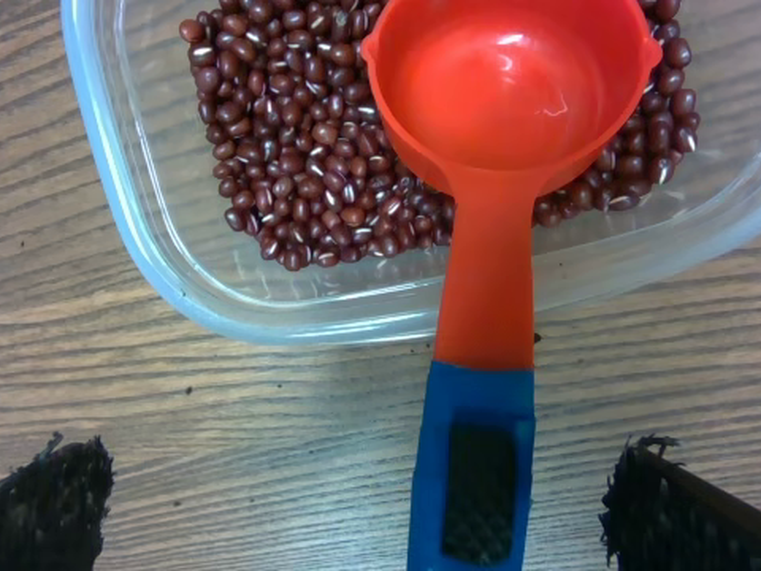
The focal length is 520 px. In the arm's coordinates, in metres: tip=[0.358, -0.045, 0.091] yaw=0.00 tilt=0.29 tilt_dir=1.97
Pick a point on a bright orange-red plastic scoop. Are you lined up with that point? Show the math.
Bright orange-red plastic scoop: at (508, 78)
Spot straight below the gripper: (397, 335)
Gap right in the picture ≈ 0.031 m
Gap up in the picture ≈ 0.082 m
Picture right, in the arm's axes = (cos(yaw), sin(yaw)) = (cos(0.00), sin(0.00)) = (1.000, 0.000)
Picture up, in the arm's axes = (-sin(yaw), cos(yaw)) = (0.000, 1.000)
Move = gap right × picture right + gap up × picture up = 0.031 × (1.000, 0.000) + 0.082 × (0.000, 1.000) = (0.031, 0.082) m
New position = tip + move = (0.358, -0.045) + (0.031, 0.082) = (0.389, 0.037) m
Length of the move = √(0.031² + 0.082²) = 0.088 m
Lined up (within 0.02 m)? 0.088 ≥ 0.02, so no
